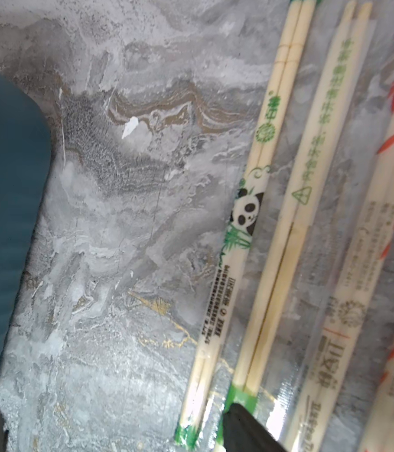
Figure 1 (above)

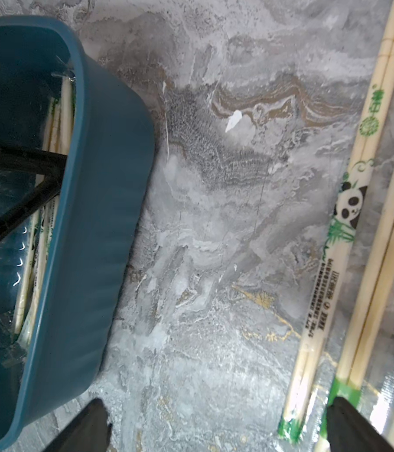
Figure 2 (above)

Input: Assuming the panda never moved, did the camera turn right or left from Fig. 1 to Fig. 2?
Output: left
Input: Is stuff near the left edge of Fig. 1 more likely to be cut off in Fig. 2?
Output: no
